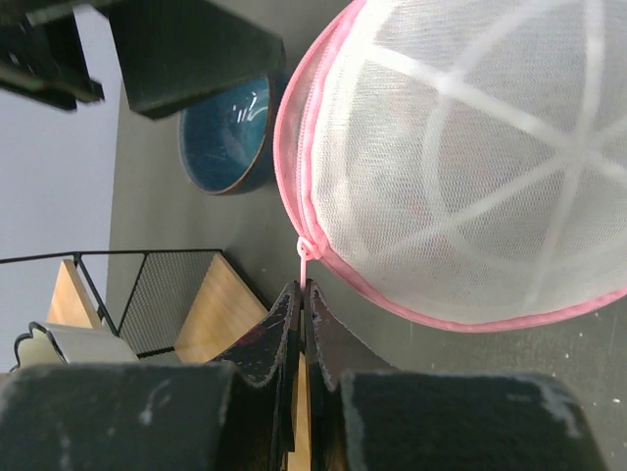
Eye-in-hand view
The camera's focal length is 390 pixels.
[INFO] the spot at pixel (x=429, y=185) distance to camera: 120 millimeters.
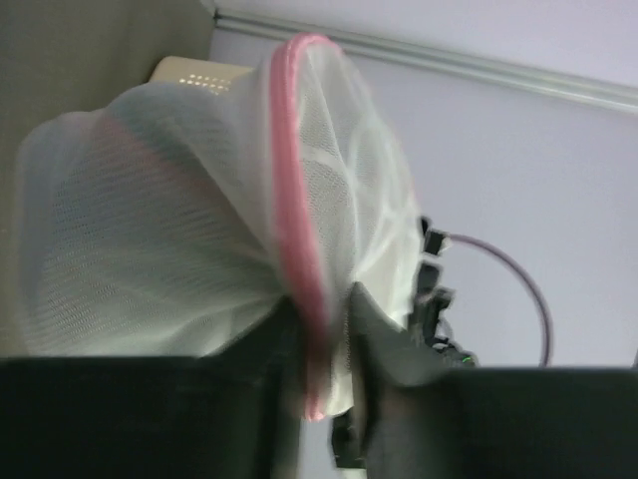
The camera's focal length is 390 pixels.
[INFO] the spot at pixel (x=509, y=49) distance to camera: 680 millimeters.
